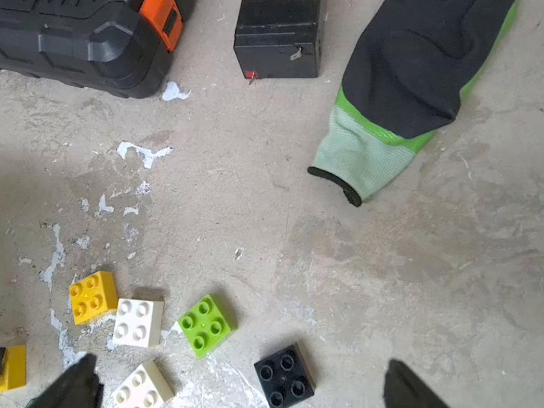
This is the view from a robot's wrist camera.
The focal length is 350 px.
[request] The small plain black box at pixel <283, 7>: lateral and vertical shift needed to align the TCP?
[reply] Move 39 mm right and 79 mm up.
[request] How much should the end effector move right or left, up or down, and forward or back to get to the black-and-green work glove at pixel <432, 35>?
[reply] It's 157 mm right, 61 mm up and 240 mm forward.
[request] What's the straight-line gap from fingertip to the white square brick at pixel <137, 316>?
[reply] About 203 mm.
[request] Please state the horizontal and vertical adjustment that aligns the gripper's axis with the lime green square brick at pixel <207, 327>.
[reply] The alignment correction needed for the lime green square brick at pixel <207, 327> in the gripper's own frame is 22 mm left and 122 mm down.
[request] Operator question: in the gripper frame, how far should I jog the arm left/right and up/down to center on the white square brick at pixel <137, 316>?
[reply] In the tool frame, pointing the fingers straight at the white square brick at pixel <137, 316> calls for a shift of 77 mm left and 124 mm down.
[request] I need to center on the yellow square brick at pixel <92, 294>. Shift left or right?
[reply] It's left for the yellow square brick at pixel <92, 294>.
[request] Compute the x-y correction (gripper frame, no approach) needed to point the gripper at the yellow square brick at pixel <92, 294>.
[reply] The alignment correction needed for the yellow square brick at pixel <92, 294> in the tool frame is 121 mm left and 124 mm down.
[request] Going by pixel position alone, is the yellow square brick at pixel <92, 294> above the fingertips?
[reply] Yes.
